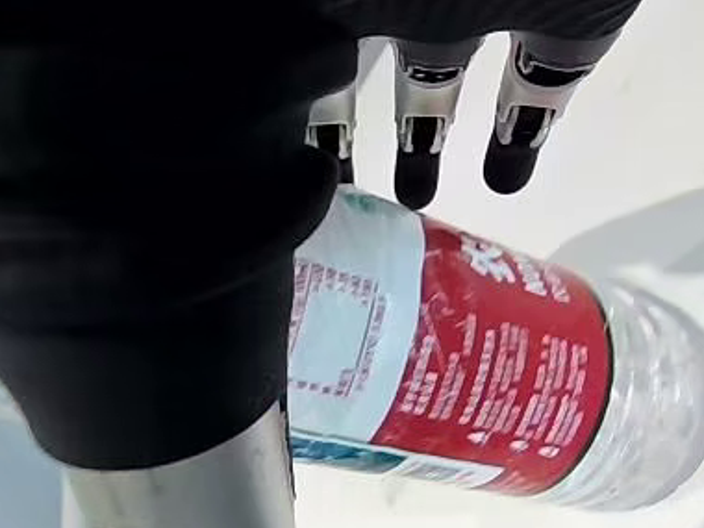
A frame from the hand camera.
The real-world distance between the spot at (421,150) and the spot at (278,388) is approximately 122 millimetres.
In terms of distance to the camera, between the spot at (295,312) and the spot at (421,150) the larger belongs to the spot at (421,150).
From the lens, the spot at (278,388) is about 80 millimetres away.
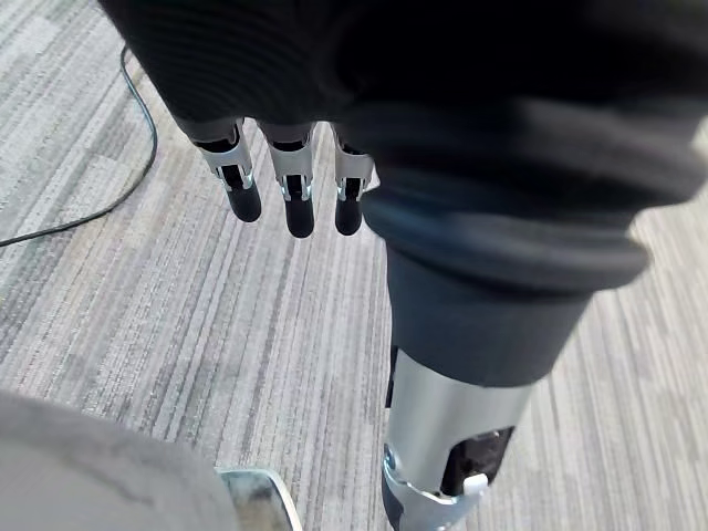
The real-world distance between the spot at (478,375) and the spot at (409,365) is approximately 14 millimetres.
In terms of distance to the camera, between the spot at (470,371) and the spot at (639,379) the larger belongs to the spot at (639,379).
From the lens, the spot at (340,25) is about 52 millimetres away.
